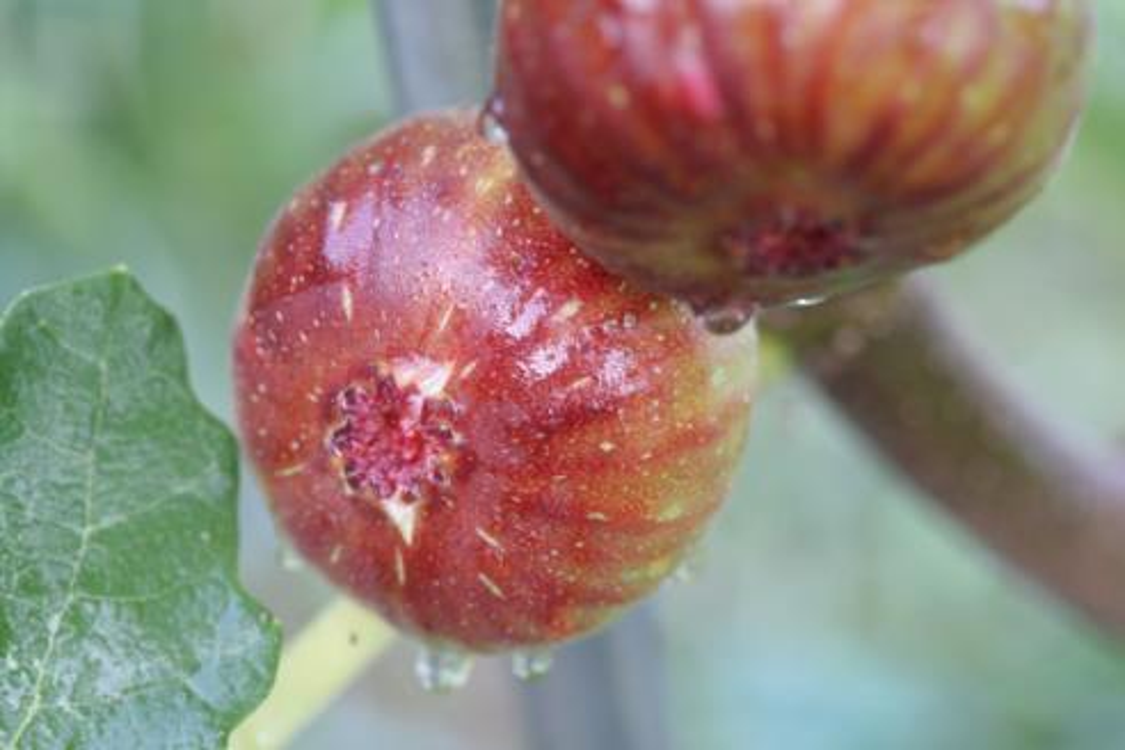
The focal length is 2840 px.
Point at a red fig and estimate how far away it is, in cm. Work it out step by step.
Position in the image: (476, 399)
Edge pixels: (289, 206), (655, 581)
Size in the image = √((655 − 289)² + (581 − 206)²) = 524 px
Physical size ≈ 4.7 cm
Depth = focal length × physical size ÷ size in the image = 2840 × 4.7 ÷ 524 = 25.5 cm
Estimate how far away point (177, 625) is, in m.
0.260
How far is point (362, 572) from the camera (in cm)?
26.6
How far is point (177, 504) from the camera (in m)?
0.261
